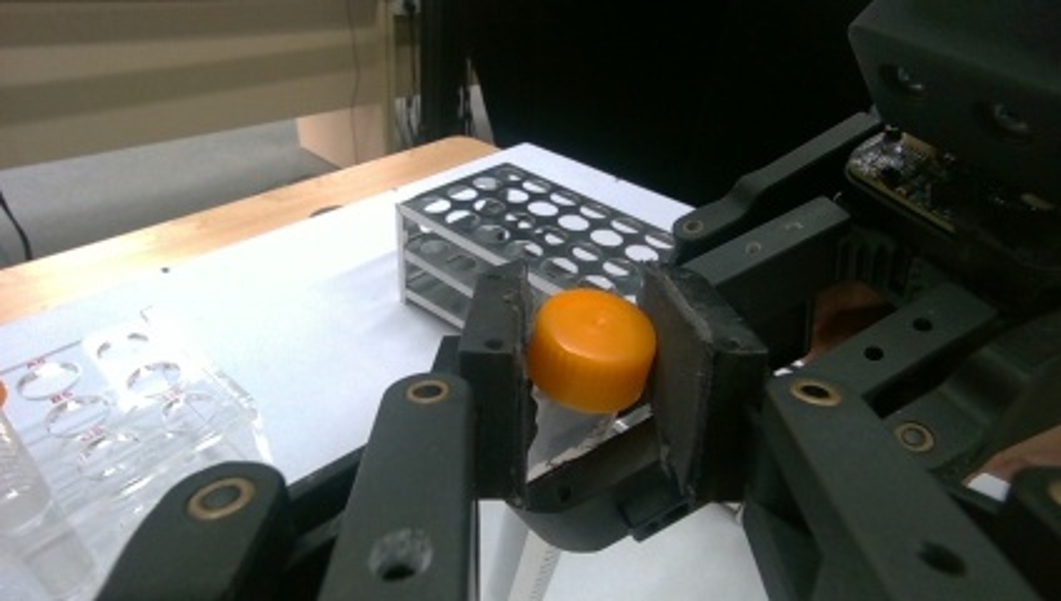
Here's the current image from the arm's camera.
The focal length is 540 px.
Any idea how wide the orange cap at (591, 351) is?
The orange cap at (591, 351) is roughly 0.8 in across.
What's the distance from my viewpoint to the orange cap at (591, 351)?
The orange cap at (591, 351) appears at a camera distance of 3.5 in.
